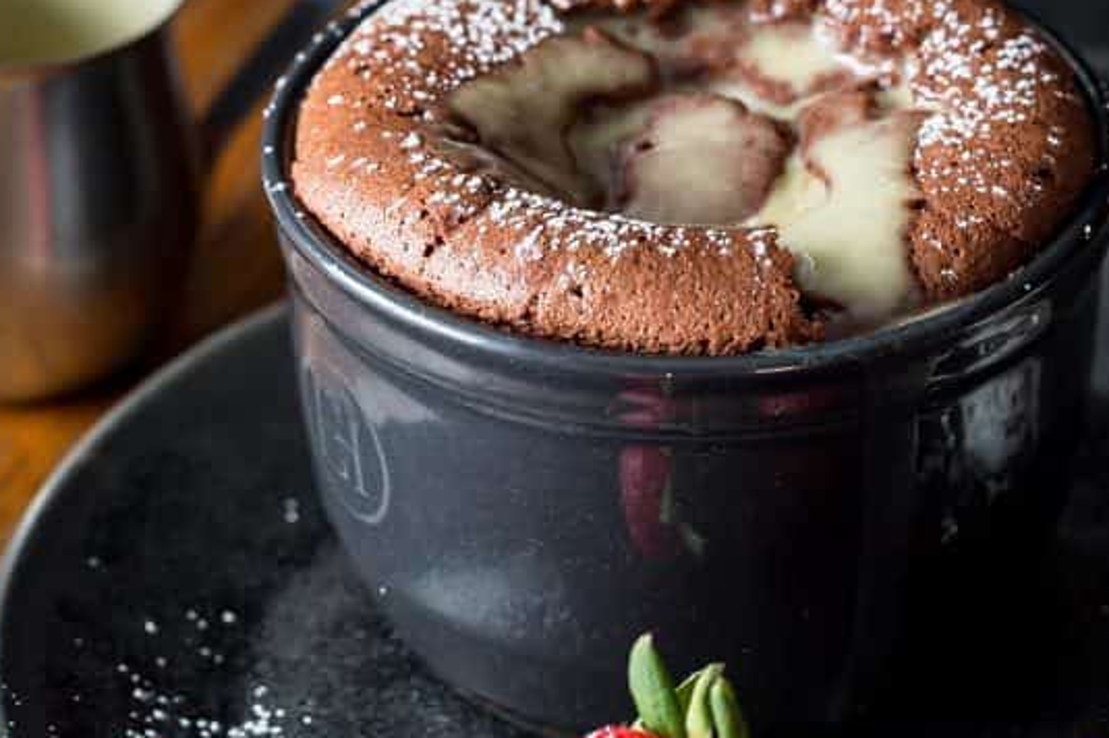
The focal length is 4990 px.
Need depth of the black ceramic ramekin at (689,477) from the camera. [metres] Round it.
0.49 m.

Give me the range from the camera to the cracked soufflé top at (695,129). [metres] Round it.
0.53 m.

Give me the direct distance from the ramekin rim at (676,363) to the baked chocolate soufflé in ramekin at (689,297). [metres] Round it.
0.01 m.

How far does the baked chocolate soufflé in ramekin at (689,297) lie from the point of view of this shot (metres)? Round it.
0.49 m.

